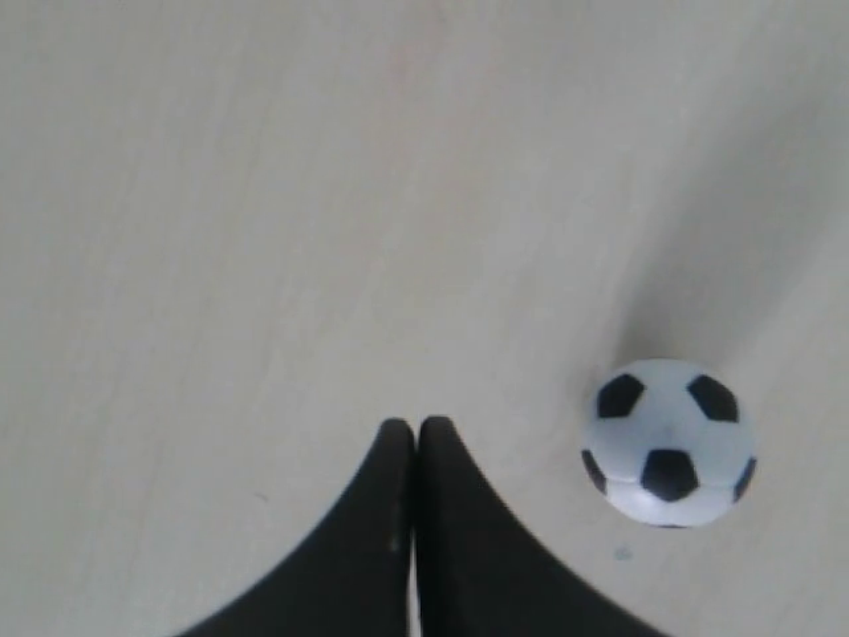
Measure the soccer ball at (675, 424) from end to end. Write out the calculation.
Actual size: about 3.2 cm
Edges: (652, 526), (690, 364)
Size in pixels = sqrt((690 - 652)^2 + (526 - 364)^2) = 166 px
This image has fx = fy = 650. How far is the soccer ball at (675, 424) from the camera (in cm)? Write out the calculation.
Depth = focal length * actual size / size in pixels = 650 * 3.2 / 166 = 12.5 cm
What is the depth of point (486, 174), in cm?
14.4
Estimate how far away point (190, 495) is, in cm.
16.5
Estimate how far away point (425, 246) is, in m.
0.148
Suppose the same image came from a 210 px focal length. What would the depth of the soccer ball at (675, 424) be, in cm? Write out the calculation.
Depth = focal length * actual size / size in pixels = 210 * 3.2 / 166 = 4.0 cm
